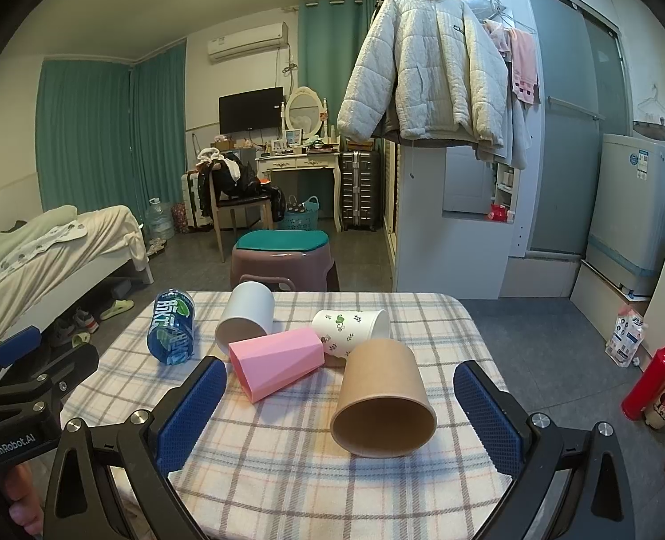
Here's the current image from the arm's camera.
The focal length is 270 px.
Pixel 333,146 vs pixel 341,453, which is nearer the lens?
=> pixel 341,453
Pixel 114,283 vs pixel 283,186, which is nearer the lens?
=> pixel 114,283
Pixel 350,201 vs pixel 283,210, which is nearer the lens?
=> pixel 283,210
Could you estimate how far pixel 442,418 is from the camera (feet)? Leave out the unit.
=> 0.8
Please compute the straight-line distance between pixel 283,210 and pixel 283,186. (in feet) Leave out the unit.
=> 2.7
Distance between pixel 333,146 and pixel 341,453 please
(in feet) Leave out the unit.
=> 8.1
